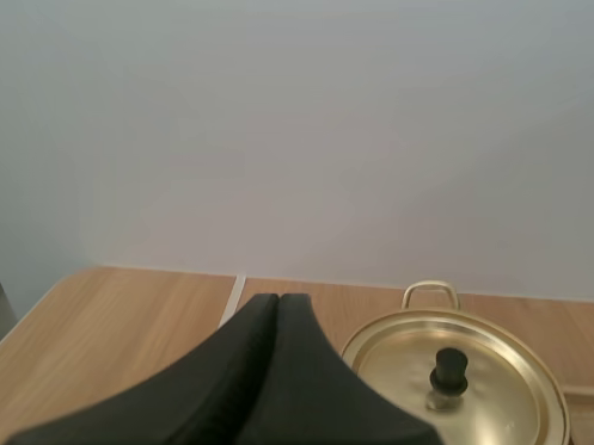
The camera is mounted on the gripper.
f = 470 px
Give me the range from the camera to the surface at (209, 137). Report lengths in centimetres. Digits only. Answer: 49.3
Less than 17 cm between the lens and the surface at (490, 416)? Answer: Nope.
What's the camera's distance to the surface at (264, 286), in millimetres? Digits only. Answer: 571
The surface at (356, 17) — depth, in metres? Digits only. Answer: 0.405
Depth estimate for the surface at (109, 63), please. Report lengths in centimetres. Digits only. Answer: 46.4
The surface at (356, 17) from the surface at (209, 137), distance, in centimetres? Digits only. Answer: 19.4
